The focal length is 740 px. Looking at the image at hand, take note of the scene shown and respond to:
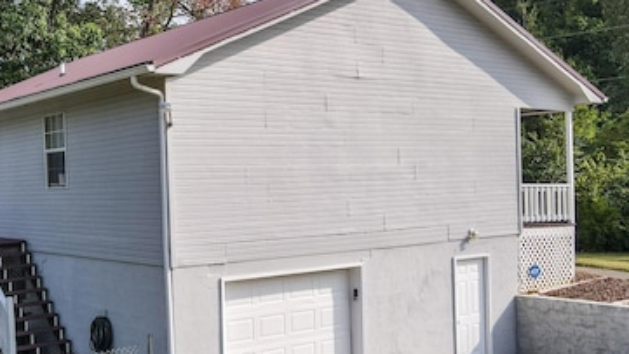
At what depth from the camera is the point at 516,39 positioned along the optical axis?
1355 cm

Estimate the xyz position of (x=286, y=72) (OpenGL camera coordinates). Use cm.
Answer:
(-41, 148, -1054)

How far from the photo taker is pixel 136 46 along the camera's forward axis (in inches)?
559

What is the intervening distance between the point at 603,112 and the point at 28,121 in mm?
28071

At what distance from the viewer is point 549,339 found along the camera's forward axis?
1317 cm

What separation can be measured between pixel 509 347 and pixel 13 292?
8.64m

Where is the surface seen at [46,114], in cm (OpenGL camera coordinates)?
(-449, 106, -1203)

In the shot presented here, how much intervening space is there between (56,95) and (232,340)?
434 centimetres

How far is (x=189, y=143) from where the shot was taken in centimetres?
941

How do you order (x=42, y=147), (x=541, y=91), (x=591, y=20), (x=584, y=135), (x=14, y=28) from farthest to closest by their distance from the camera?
1. (x=591, y=20)
2. (x=584, y=135)
3. (x=14, y=28)
4. (x=541, y=91)
5. (x=42, y=147)

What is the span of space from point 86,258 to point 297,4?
4882 mm

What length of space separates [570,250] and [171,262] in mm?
8961

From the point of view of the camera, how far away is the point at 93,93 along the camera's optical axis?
1054 cm

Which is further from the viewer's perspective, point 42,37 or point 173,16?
point 173,16

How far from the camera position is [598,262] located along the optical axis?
793 inches

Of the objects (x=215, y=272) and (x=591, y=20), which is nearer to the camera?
(x=215, y=272)

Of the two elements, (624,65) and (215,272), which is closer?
(215,272)

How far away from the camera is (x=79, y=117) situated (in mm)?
11079

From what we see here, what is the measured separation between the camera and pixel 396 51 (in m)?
12.0

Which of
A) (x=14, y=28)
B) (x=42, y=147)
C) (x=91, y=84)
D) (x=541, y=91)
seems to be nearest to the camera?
(x=91, y=84)

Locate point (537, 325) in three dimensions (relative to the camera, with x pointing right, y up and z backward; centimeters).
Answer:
(385, -259, -1336)

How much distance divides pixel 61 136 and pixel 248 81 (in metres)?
3.57

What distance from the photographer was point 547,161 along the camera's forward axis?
77.6 feet
